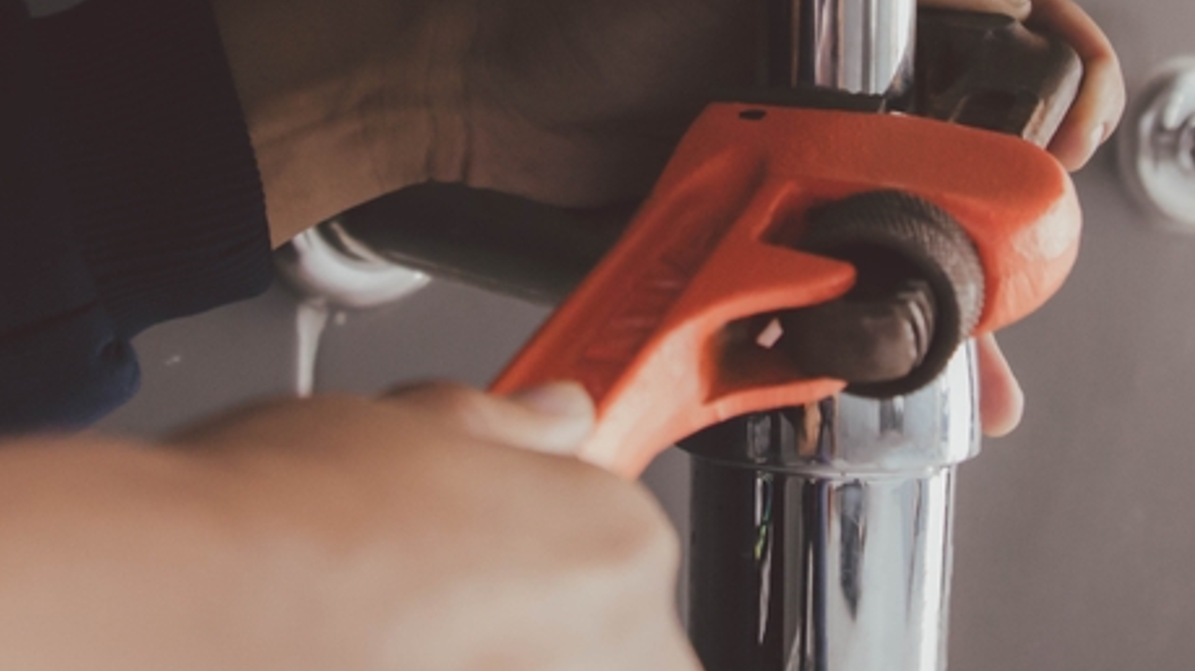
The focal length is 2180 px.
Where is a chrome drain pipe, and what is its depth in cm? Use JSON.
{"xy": [839, 29], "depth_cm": 46.2}
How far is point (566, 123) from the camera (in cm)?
57.9
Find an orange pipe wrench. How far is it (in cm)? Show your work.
Location: (753, 269)
Edge pixels: (493, 388), (1040, 149)
Span in pixels = sqrt((1040 - 493)^2 + (388 - 149)^2) = 597 px
Physical span ≈ 11.0 cm
Distance = focal length * physical span / span in pixels = 2180 * 11.0 / 597 = 40.2 cm
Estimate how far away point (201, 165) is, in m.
0.527
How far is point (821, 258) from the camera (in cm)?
39.5
